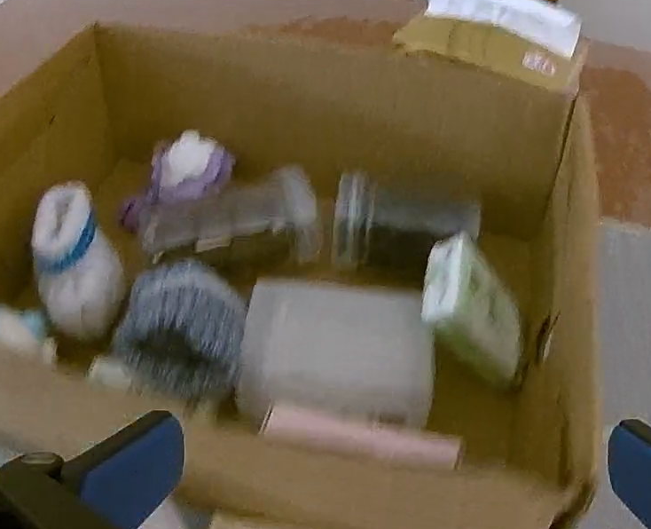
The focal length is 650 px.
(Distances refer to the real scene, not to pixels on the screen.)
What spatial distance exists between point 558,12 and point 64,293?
0.356 m

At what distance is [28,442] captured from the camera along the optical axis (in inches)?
10.33

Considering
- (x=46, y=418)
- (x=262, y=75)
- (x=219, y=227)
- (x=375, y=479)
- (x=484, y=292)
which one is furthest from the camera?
(x=262, y=75)

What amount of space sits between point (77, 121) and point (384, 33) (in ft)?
1.025

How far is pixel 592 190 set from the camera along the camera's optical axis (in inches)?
9.95

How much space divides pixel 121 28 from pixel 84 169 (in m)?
0.090

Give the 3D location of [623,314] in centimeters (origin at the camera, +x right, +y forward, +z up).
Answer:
(16.6, 34.3, -2.8)

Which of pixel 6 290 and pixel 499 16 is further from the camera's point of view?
pixel 499 16

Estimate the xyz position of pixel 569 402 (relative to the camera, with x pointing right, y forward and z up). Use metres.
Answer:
(0.082, 0.210, -0.047)

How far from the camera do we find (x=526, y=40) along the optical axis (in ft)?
1.438

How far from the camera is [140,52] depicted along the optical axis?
0.364m

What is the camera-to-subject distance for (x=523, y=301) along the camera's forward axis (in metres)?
0.350

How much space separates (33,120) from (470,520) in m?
0.291

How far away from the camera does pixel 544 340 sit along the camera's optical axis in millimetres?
290

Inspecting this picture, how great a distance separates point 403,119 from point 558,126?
82 mm

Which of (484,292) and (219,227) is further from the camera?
(219,227)

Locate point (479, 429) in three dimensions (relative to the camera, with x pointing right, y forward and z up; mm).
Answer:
(71, 296, -77)

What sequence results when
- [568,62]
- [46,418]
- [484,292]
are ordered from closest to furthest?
1. [46,418]
2. [484,292]
3. [568,62]

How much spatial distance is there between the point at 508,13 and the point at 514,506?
1.191ft

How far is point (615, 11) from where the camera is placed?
1.029m

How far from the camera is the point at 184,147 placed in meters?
0.373

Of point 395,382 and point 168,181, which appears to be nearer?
point 395,382

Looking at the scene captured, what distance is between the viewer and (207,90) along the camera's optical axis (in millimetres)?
370
